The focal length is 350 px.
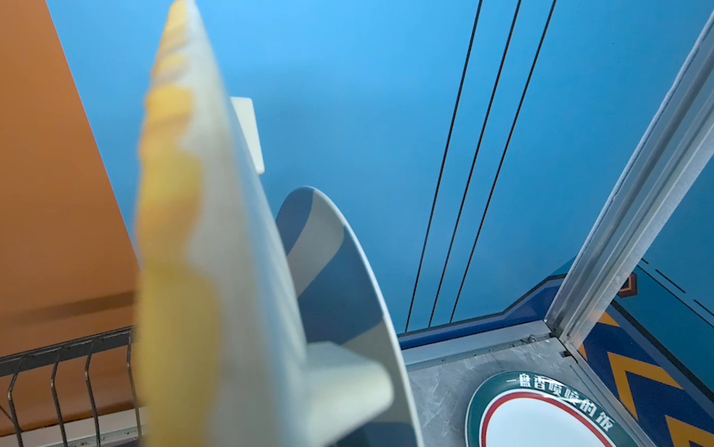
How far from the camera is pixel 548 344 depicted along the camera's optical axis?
23.52 inches

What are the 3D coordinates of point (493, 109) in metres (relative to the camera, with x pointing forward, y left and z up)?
(0.363, -0.133, 0.107)

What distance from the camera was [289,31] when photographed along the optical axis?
0.833 feet

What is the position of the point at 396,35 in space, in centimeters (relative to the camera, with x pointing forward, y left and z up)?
(28.4, -3.2, 14.5)

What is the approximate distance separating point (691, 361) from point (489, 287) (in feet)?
0.737

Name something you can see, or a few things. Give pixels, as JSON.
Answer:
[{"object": "upright striped plate", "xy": [336, 266]}]

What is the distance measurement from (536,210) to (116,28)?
0.485 m

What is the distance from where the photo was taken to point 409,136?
350 millimetres

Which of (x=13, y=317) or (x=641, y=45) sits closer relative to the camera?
(x=13, y=317)

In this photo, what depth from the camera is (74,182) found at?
0.268 m

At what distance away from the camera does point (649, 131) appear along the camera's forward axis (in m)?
0.450

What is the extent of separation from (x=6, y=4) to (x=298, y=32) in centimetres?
19.4

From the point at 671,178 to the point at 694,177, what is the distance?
19 mm

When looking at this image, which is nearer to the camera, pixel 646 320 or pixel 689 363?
pixel 689 363

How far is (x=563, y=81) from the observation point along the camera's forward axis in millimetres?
369

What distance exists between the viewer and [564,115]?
1.305 feet

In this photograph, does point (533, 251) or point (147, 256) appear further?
point (533, 251)

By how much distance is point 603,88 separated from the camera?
1.283 feet
